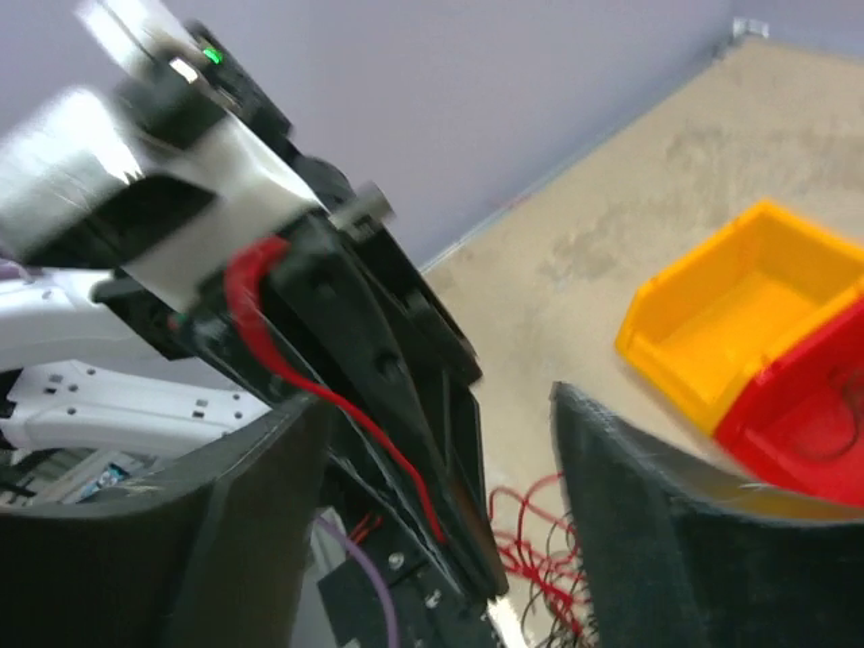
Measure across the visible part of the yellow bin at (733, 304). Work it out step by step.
Real size ≈ 18.0 cm
Edges: (653, 382), (819, 228)
Size in pixels = sqrt((819 - 653)^2 + (382 - 228)^2) = 226 px
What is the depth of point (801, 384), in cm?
40.1
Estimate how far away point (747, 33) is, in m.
0.754
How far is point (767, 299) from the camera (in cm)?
49.0
